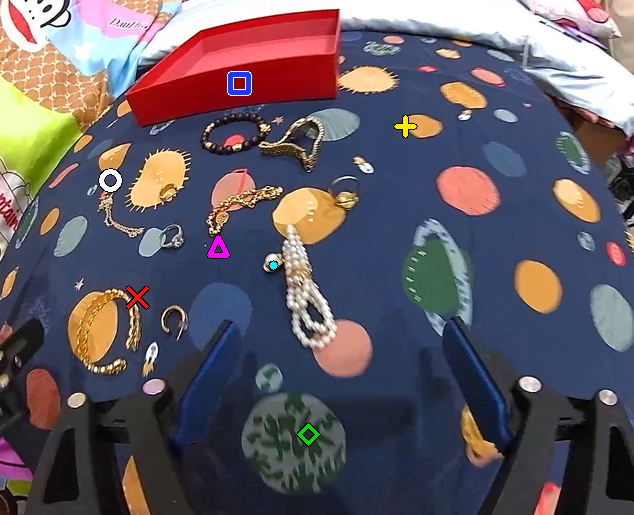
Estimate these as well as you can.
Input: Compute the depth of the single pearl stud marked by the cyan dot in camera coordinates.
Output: 17.4 cm
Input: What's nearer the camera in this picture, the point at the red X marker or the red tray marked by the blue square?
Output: The point at the red X marker
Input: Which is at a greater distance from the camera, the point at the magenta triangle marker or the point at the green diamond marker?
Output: The point at the magenta triangle marker
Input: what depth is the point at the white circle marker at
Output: 25.0 cm
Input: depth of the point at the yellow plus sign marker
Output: 23.7 cm
